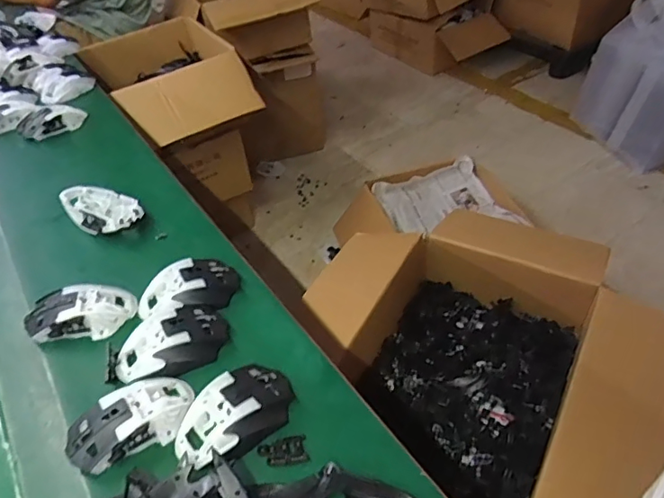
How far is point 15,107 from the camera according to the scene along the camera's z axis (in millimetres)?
929

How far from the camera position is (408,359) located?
41.27 inches

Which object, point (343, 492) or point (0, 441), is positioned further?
point (0, 441)

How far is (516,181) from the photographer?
1.689m

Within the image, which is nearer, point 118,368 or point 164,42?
point 118,368

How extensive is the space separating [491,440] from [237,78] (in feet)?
3.279

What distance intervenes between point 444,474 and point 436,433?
75 mm

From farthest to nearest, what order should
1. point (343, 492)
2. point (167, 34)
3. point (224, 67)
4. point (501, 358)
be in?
1. point (167, 34)
2. point (224, 67)
3. point (501, 358)
4. point (343, 492)

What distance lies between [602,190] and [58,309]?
5.225 feet

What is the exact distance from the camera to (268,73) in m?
1.692

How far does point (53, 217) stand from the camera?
2.490ft

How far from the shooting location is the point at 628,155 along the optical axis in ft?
5.464

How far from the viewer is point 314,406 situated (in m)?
0.511

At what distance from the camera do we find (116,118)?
96.3 cm

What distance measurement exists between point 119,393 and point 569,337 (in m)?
0.843

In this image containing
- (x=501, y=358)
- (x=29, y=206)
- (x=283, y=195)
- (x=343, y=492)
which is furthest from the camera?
(x=283, y=195)

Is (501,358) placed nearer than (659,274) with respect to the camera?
Yes

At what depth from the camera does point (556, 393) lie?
93.1 centimetres

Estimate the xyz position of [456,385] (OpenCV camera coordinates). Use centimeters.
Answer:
(24.0, 26.3, 100.2)

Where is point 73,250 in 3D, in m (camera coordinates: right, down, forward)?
(-0.352, 0.002, 0.707)

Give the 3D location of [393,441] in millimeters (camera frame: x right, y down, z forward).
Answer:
(57, 178, 480)

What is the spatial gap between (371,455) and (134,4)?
5.437ft

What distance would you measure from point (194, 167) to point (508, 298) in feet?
2.934
